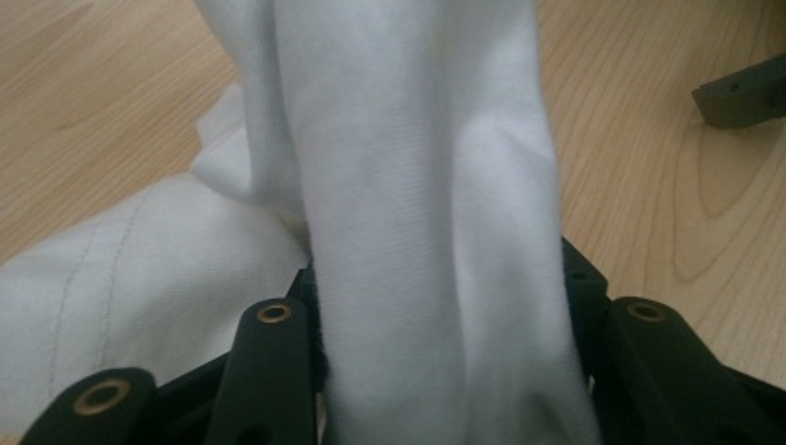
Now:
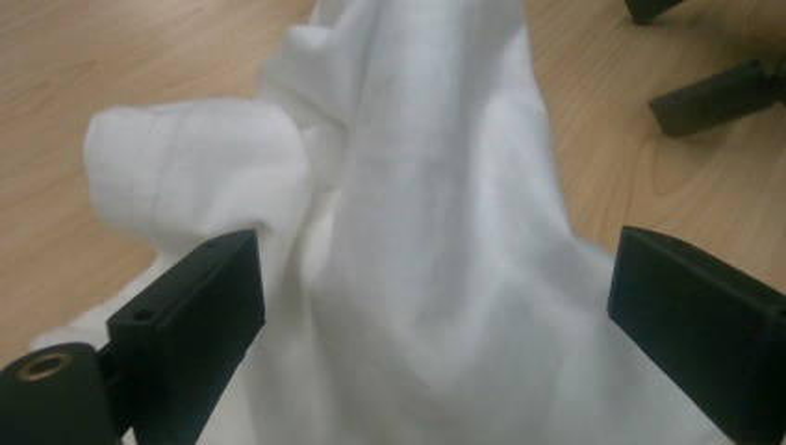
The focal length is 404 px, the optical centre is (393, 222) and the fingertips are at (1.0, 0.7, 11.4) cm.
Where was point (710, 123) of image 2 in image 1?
[774, 117]
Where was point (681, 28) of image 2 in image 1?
out of view
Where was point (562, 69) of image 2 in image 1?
[570, 44]
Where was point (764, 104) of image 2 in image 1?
out of view
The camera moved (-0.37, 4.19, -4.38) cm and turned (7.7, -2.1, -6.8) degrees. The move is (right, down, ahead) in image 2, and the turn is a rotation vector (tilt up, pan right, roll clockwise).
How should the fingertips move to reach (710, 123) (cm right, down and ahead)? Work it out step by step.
In image 1: (774, 117)
Lens distortion: small
With the camera's turn undone = (774, 117) rotated by (-7.7, 2.1, 6.8) degrees = (802, 218)
Parallax in y = 218 - 123 = 95 px
Pixels from centre = 218 - 222 = -4 px
Depth = (focal length * move down - pixels from centre * move ahead) / parallax = (404 * 4.19 - (-4) * (-4.38)) / 95 = (1692.76 - 17.52) / 95 = 1675.24 / 95 = 17.6 cm
Right of the camera ~ 14.0 cm
Down from the camera ~ -4.4 cm
From the fingertips = (right, down, depth) - fingertips = (14.0, -4.4, 17.6) - (1.0, 0.7, 11.4) = (13.0, -5.1, 6.2) cm
If I closed now, would that point be between the fingertips? no
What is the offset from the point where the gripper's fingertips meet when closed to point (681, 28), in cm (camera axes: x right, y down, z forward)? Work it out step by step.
In image 1: out of view, so can't triangulate
Depth ~ 24.3 cm
Right of the camera ~ 17.5 cm
Down from the camera ~ -11.8 cm
From the fingertips = (right, down, depth) - fingertips = (17.5, -11.8, 24.3) - (1.0, 0.7, 11.4) = (16.5, -12.5, 12.9) cm
If I closed now, would that point be between the fingertips? no
